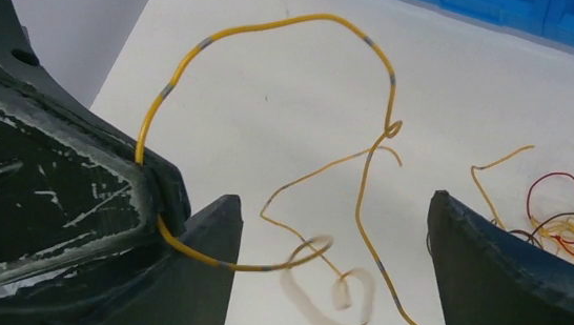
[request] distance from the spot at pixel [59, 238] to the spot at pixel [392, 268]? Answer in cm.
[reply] 39.2 cm
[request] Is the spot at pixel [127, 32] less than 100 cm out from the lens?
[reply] yes
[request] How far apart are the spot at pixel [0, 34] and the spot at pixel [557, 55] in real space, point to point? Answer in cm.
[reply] 46.1 cm
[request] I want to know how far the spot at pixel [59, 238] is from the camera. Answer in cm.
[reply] 10.8 cm
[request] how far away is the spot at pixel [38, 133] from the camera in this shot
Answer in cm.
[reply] 10.7 cm
